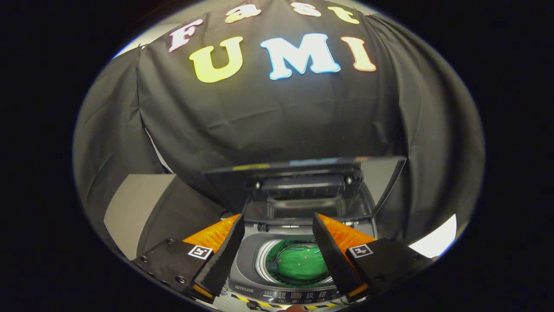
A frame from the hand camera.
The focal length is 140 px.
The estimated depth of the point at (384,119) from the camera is 66.9 centimeters.
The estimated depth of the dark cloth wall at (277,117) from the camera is 69.8 centimeters.
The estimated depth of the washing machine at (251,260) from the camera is 31.4 centimeters.
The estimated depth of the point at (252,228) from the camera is 34.3 centimeters.
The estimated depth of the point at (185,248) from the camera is 5.9 centimeters.
